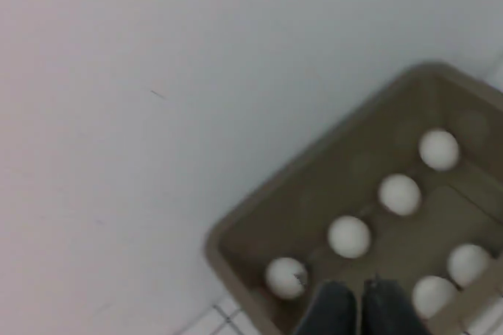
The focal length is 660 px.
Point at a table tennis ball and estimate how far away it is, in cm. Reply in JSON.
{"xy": [401, 196], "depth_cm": 62.8}
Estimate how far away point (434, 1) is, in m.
0.644
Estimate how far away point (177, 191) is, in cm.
54.8
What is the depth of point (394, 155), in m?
0.671
